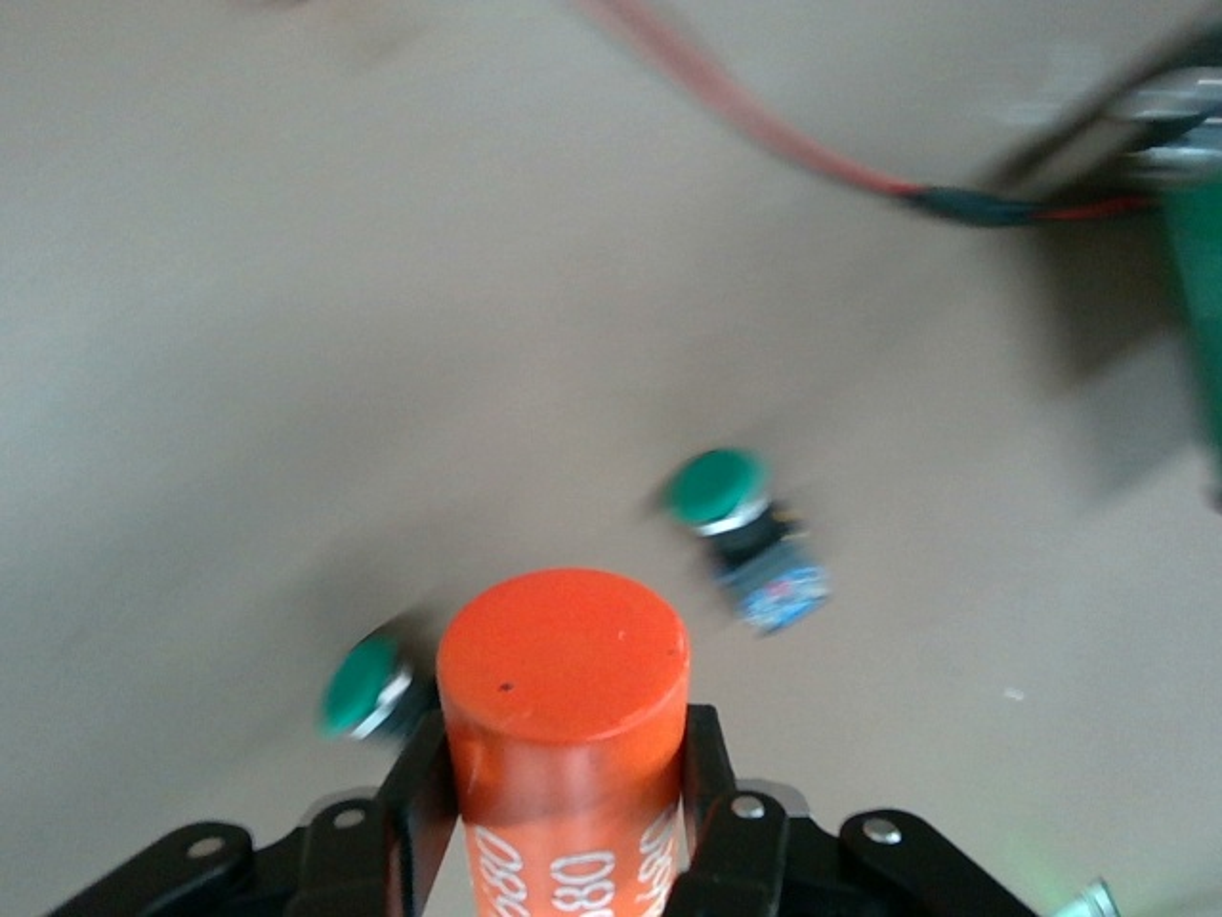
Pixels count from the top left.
Q: Compared with the orange cylinder, is the green button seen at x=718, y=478 down or up in the picture?
A: up
Q: Does the green button have a width larger than 20 mm? (yes/no)
A: yes
Q: If the green button were pushed to the orange cylinder, would it move closer to the viewer or farther from the viewer?
A: closer
